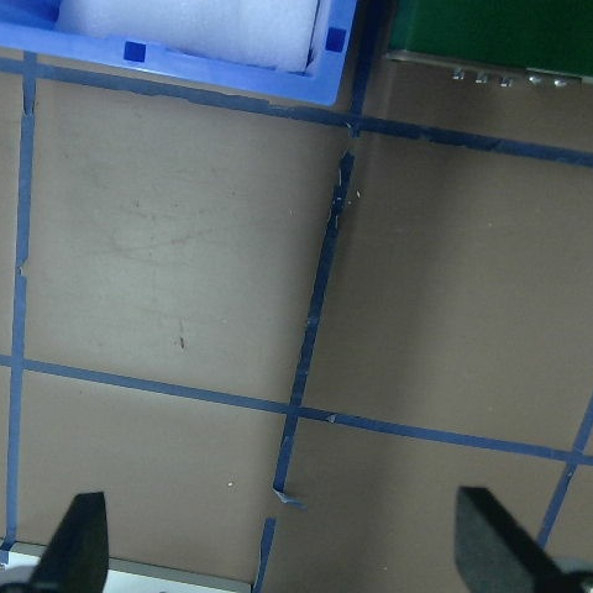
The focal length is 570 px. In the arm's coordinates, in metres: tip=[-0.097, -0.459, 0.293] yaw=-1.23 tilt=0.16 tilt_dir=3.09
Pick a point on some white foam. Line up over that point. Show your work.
White foam: at (266, 33)
Going straight down, the gripper lands at: (273, 271)
Gap right in the picture ≈ -0.004 m
Gap up in the picture ≈ 0.166 m
Picture right, in the arm's axes = (cos(yaw), sin(yaw)) = (cos(-1.23), sin(-1.23)) = (0.334, -0.942)
Picture up, in the arm's axes = (-sin(yaw), cos(yaw)) = (0.942, 0.334)
Move = gap right × picture right + gap up × picture up = -0.004 × (0.334, -0.942) + 0.166 × (0.942, 0.334) = (0.155, 0.059) m
Target = tip + move = (-0.097, -0.459) + (0.155, 0.059) = (0.058, -0.400) m
Distance to move = √(0.155² + 0.059²) = 0.166 m
Lined up before the move (within 0.02 m)? 0.166 ≥ 0.02, so no
